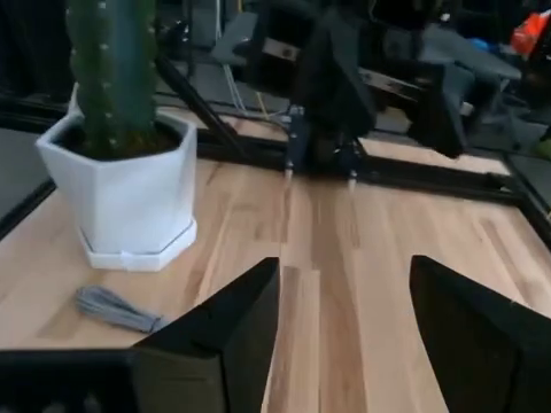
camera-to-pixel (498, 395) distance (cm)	6
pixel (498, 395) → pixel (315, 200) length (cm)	51
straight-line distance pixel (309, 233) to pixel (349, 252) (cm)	6
